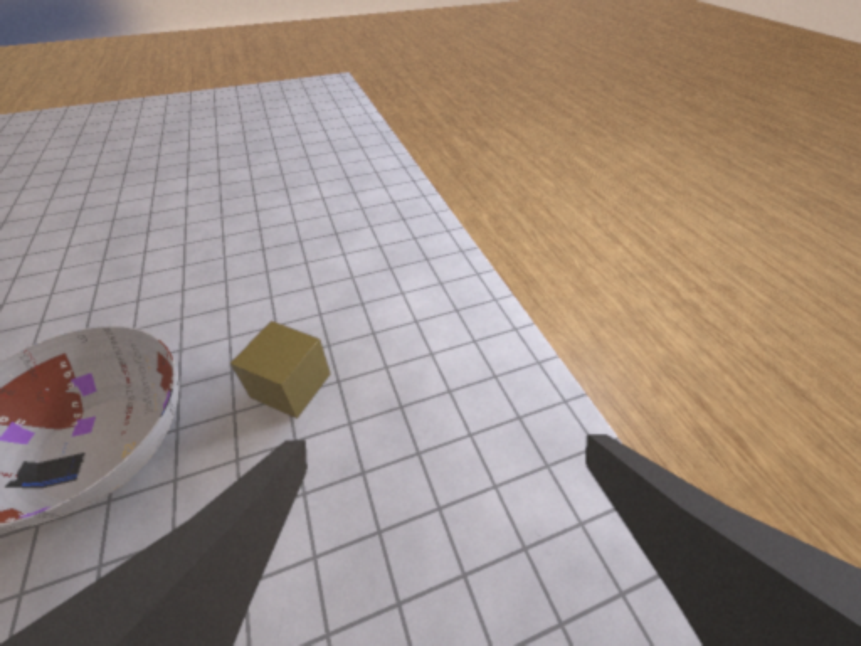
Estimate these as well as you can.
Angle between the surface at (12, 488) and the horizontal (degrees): 47
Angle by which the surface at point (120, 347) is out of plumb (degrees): 27
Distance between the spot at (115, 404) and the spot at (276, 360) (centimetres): 15
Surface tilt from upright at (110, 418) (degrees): 90
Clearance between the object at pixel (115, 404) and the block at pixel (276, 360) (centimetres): 4
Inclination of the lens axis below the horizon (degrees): 47
